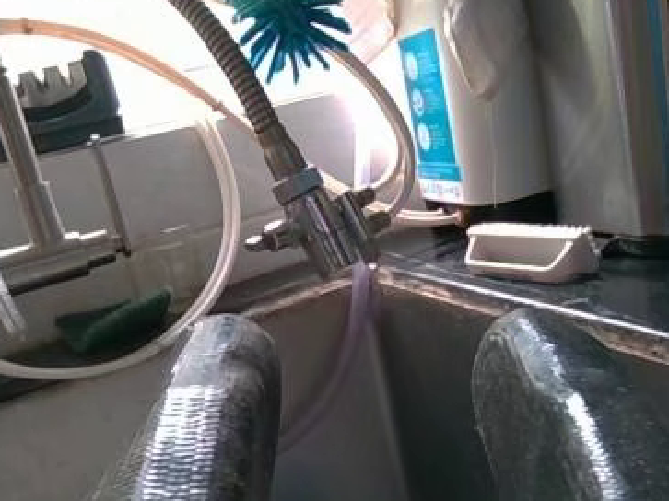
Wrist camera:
How far is it from the point at <605, 441> over to the point at <94, 159>? (in cm) Leave out the unit.
47.0
How far is it from the point at <234, 78> over to the point at <653, 350>? (in cm) Leave out the unit.
22.4
How far is it from the point at <105, 76> over to the point at <225, 122>? (in cm) Leave out the unit.
8.6
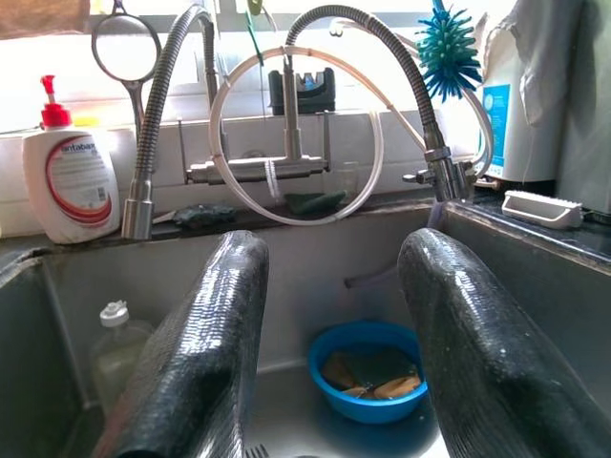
How far is it from the point at <88, 316> over to the point at <221, 229>? (in cm) Leave out the unit.
19.6
How far is it from the point at <586, 303> over to the point at <555, 31>? (in cm) Leave out the unit.
29.6
How far is it from the point at <450, 250> over to the point at <549, 26>? (in cm) Leave out the unit.
46.0
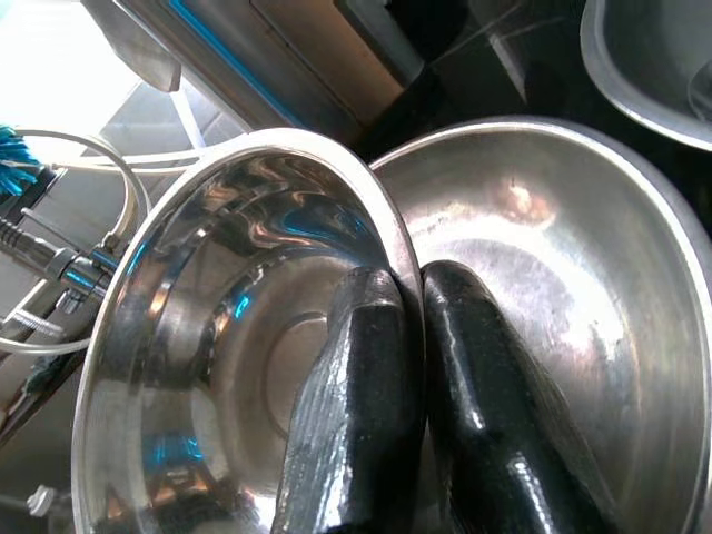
How far is it from the point at <137, 29> over to the point at <278, 372>? (in cm) Leave out the unit.
25.4
How far is it from the point at <238, 80> over to the point at <248, 21>? (in cm) Leave out the unit.
3.0
How far is it from the point at <566, 320> over to the point at <320, 304>? (in cm) Leave out the unit.
8.2
